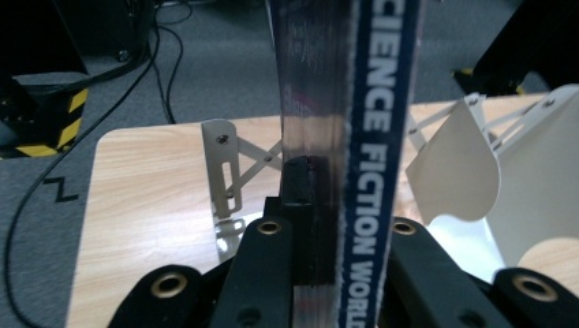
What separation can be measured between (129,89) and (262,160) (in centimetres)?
119.9

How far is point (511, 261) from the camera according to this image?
0.338 m

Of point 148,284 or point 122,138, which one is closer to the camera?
point 148,284

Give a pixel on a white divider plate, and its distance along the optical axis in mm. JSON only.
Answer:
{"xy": [454, 164], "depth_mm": 285}

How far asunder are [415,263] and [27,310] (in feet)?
3.605

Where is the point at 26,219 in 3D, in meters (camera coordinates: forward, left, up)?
(0.912, 0.816, -0.169)

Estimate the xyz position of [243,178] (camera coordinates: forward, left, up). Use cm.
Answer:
(28.3, 4.4, -1.3)

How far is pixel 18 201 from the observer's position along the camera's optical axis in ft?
3.086

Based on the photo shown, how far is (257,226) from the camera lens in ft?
0.250

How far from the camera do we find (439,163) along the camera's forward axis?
307 mm

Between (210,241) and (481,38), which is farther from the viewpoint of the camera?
(481,38)

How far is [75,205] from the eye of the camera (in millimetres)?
950

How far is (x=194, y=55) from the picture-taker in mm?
1388

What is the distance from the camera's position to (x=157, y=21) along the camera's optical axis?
150.0 centimetres

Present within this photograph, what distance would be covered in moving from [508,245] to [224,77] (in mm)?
1231

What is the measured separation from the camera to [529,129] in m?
0.315

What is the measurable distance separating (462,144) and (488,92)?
4.319ft
